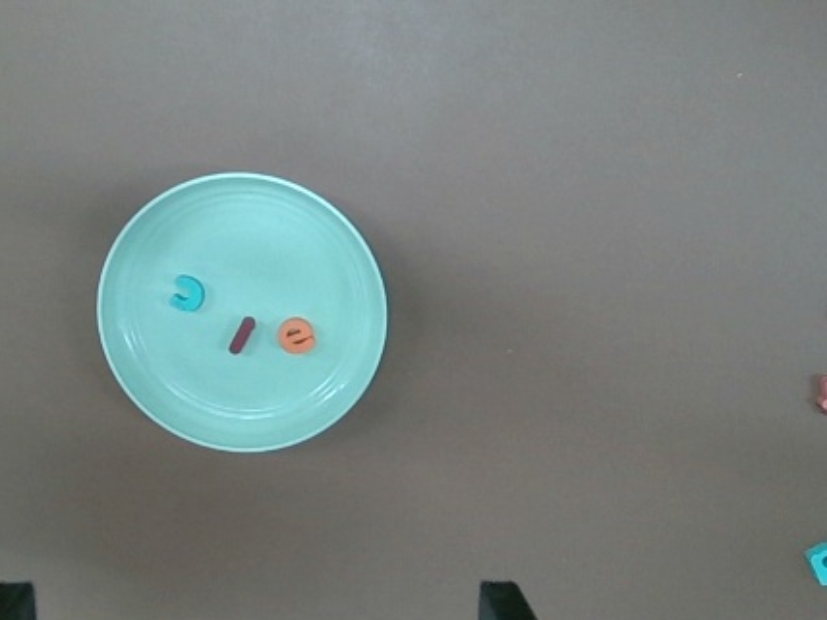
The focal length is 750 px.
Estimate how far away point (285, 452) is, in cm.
56.4
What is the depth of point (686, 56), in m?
0.48
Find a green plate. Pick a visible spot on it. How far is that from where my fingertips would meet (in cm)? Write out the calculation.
Where the fingertips would meet: at (260, 598), depth ≈ 16.4 cm
Green plate: at (273, 253), depth ≈ 51.5 cm
Forward = object depth - fingertip depth = 51.5 - 16.4 = 35.1 cm
Right of the fingertips ≈ -1.3 cm
Down from the fingertips ≈ -10.5 cm
Distance = sqrt(forward^2 + right^2 + down^2) = sqrt(35.1^2 + (-1.3)^2 + (-10.5)^2) = 36.7 cm
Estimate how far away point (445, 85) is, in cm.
49.0
